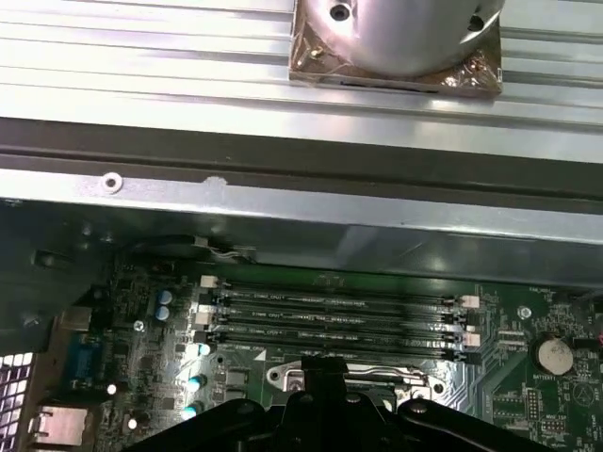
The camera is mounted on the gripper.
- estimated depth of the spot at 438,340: 8.7 inches
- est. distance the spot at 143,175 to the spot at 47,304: 4.5 inches
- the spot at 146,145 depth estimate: 3.3 inches
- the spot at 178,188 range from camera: 3.3 inches
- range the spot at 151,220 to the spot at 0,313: 2.5 inches
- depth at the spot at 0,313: 5.5 inches
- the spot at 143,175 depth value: 3.3 inches
